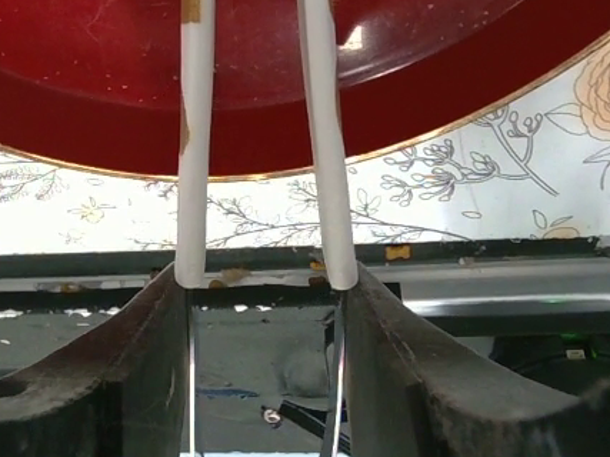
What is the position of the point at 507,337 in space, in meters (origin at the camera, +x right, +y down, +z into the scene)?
(0.082, 0.044, 0.258)

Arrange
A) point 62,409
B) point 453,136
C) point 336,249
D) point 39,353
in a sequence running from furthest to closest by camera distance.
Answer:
point 39,353
point 453,136
point 336,249
point 62,409

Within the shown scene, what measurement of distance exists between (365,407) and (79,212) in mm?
165

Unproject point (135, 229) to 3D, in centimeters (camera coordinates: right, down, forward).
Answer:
(-6.6, 0.0, 23.7)

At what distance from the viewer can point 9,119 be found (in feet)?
0.605

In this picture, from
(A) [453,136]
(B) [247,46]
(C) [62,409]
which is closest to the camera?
(C) [62,409]

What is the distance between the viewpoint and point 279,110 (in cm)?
19.2

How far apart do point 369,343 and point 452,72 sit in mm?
102

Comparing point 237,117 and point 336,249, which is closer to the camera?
point 336,249

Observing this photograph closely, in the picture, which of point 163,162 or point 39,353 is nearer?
point 163,162

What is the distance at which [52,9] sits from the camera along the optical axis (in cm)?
17.5

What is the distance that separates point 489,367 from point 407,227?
5.80 inches

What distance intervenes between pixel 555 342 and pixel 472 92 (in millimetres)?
131

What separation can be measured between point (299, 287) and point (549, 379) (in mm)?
105

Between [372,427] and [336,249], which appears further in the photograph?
[336,249]

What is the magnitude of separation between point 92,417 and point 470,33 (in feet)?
0.494

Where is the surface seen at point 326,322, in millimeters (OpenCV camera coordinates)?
(9, 40, 270)

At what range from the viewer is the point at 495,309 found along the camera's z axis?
260 mm

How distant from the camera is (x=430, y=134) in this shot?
171 mm

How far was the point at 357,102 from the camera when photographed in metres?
0.185

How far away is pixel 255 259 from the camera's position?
0.836 feet

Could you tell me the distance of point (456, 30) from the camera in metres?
0.175

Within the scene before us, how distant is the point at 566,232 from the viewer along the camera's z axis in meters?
0.231
